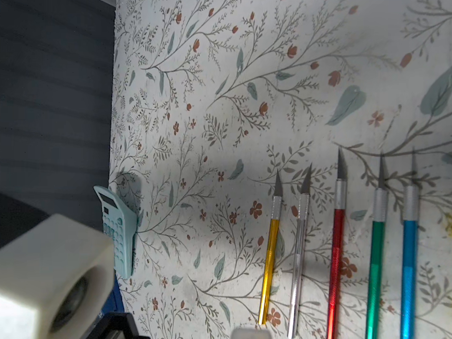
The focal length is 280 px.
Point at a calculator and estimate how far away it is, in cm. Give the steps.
Location: (119, 218)
Endpoints: (113, 192), (131, 274)
Apparent size = √((131 - 113)² + (274 - 192)²) = 84 px
Actual size ≈ 13.6 cm
Distance = focal length × actual size / apparent size = 280 × 13.6 / 84 = 45.3 cm
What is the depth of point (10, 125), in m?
0.537
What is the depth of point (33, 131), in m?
0.559
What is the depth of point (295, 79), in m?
0.248
